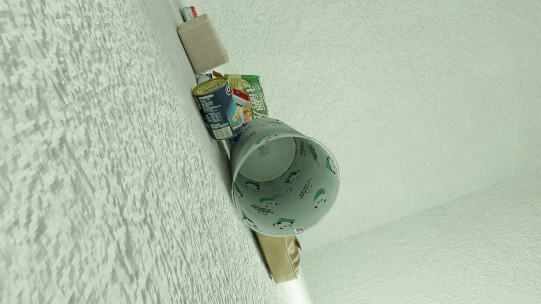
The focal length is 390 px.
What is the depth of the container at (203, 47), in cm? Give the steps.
Edge pixels: (192, 19), (213, 68)
Physical size: about 13.0 cm
Size in pixels = sqrt((213 - 192)^2 + (68 - 19)^2) = 53 px
Depth = focal length * physical size / size in pixels = 390 * 13.0 / 53 = 95.7 cm
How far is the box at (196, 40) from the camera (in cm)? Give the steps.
Edge pixels: (185, 7), (210, 69)
Physical size: about 20.8 cm
Size in pixels = sqrt((210 - 185)^2 + (69 - 7)^2) = 67 px
Depth = focal length * physical size / size in pixels = 390 * 20.8 / 67 = 121.1 cm
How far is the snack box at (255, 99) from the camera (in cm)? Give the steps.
Edge pixels: (233, 74), (248, 122)
Physical size: about 14.8 cm
Size in pixels = sqrt((248 - 233)^2 + (122 - 74)^2) = 50 px
Depth = focal length * physical size / size in pixels = 390 * 14.8 / 50 = 115.4 cm
